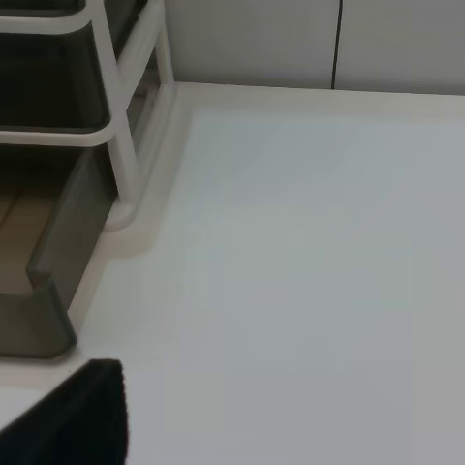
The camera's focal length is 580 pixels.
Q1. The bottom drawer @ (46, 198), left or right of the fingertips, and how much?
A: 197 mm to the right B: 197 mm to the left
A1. B

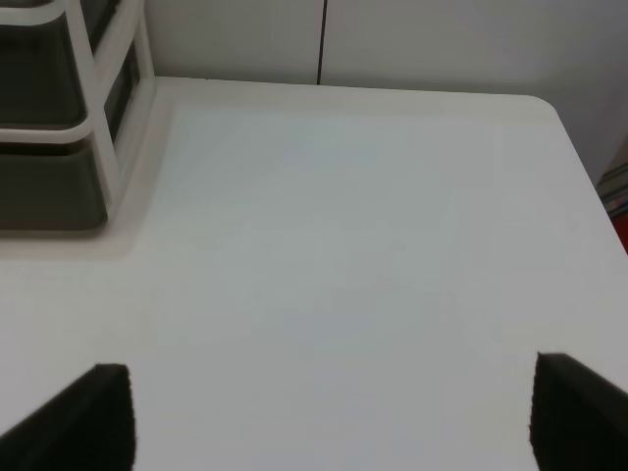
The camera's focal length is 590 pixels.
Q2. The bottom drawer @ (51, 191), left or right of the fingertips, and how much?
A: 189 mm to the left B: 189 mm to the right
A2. A

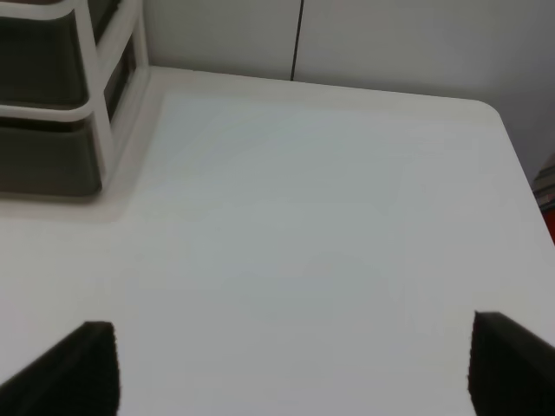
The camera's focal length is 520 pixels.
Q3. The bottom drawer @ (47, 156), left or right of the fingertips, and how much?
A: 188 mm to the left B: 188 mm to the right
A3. A

